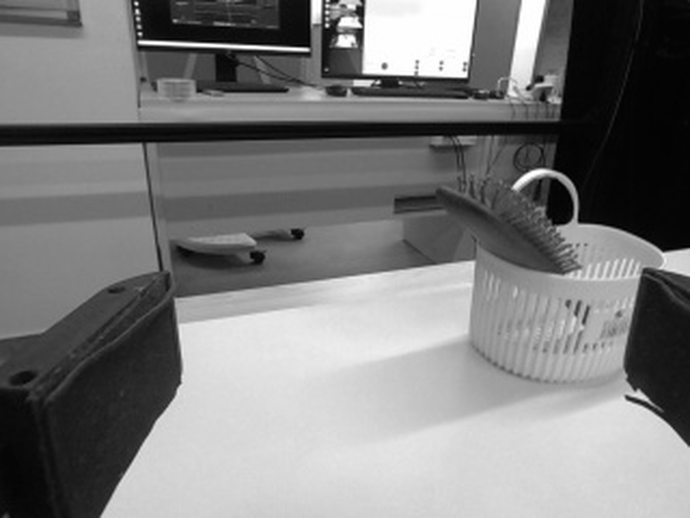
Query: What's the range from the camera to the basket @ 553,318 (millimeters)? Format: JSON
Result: {"value_mm": 361}
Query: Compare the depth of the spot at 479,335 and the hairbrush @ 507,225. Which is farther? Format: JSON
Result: {"value": "spot at 479,335"}
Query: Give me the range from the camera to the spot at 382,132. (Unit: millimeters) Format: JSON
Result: {"value_mm": 1204}
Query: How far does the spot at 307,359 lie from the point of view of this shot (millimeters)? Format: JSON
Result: {"value_mm": 411}
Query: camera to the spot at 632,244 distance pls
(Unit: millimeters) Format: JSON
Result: {"value_mm": 424}
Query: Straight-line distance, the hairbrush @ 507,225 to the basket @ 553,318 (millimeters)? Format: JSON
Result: {"value_mm": 93}
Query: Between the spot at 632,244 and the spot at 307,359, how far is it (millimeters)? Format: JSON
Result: {"value_mm": 315}
